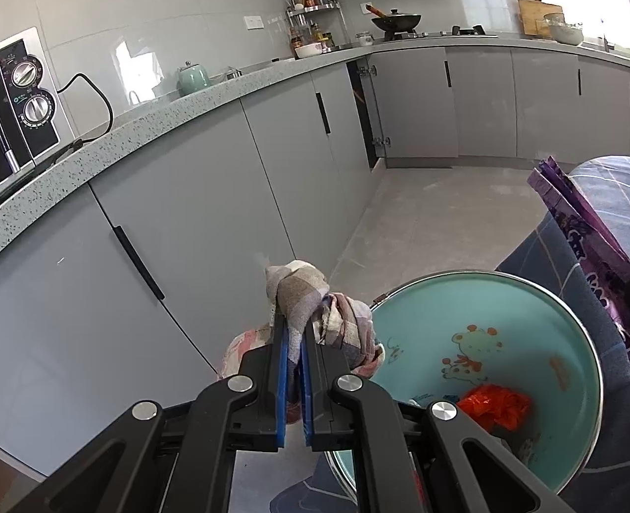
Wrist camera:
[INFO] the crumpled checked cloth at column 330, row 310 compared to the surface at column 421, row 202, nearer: the crumpled checked cloth at column 330, row 310
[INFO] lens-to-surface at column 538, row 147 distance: 1.349 m
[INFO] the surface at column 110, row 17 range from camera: 0.663 m
